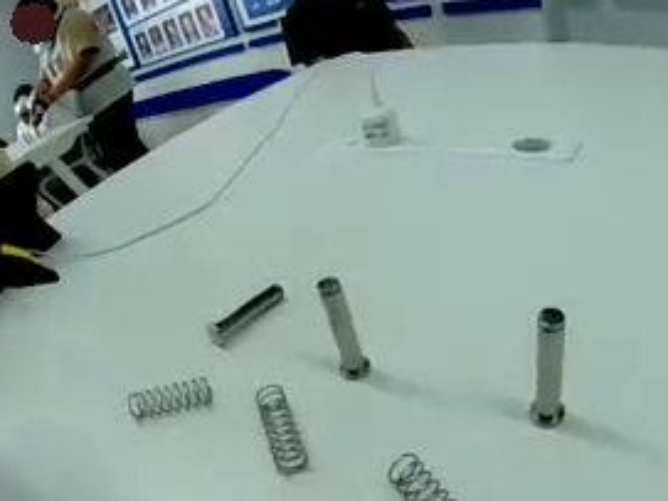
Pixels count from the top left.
Q: which is nearer, pixel (75, 132) or pixel (375, 334)
A: pixel (375, 334)
Q: Q: distance between pixel (410, 215) and pixel (75, 132)? (Unit: inches)
A: 79.7
Q: Please give distance of pixel (267, 99) from pixel (102, 45). (Unit: inches)
A: 66.4
Q: Where along the depth axis is pixel (267, 99), counting from the camera? (Unit: inches)
A: 39.3
